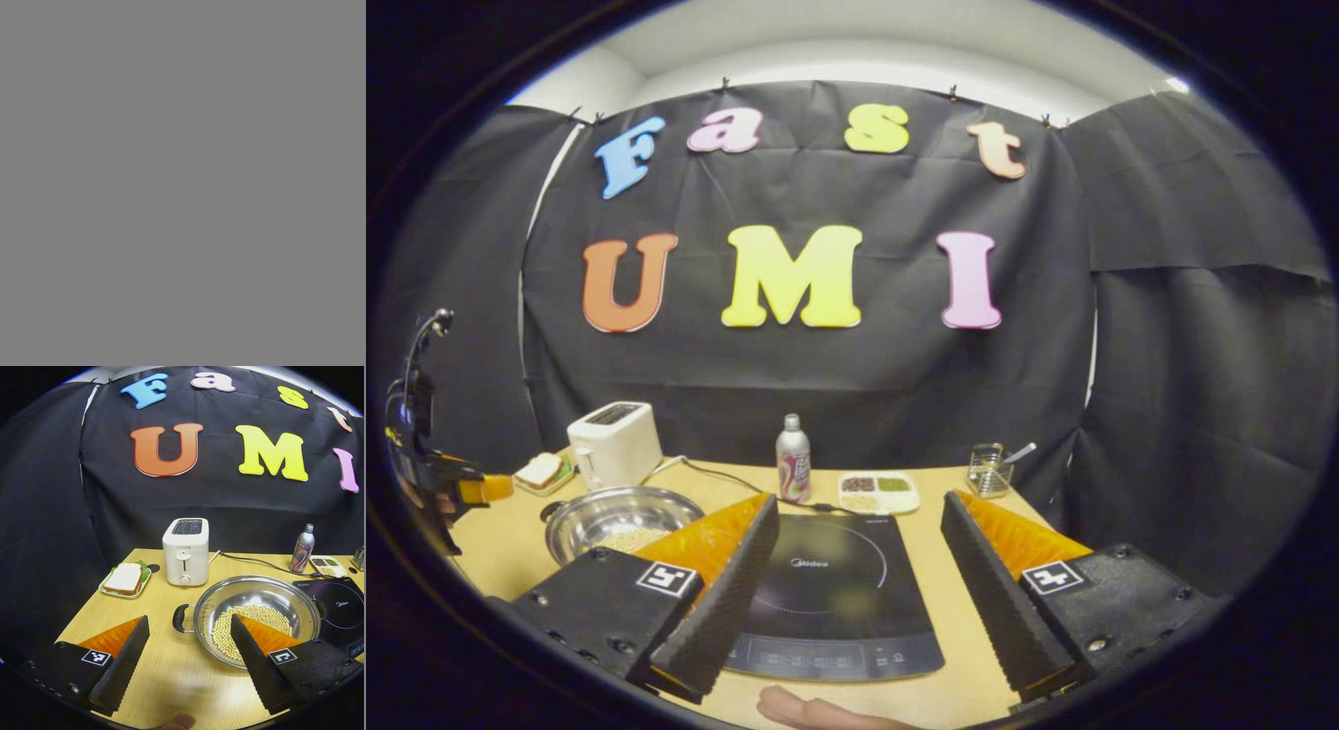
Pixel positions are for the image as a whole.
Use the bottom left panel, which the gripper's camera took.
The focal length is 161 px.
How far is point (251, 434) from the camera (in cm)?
48.9
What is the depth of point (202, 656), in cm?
25.0
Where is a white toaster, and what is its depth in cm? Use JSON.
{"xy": [185, 550], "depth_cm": 39.0}
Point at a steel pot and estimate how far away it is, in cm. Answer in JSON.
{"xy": [254, 595], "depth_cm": 36.1}
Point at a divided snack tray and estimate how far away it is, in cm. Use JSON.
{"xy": [327, 566], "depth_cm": 45.7}
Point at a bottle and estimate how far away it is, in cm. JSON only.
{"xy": [302, 543], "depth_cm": 42.5}
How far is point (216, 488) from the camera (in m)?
0.619
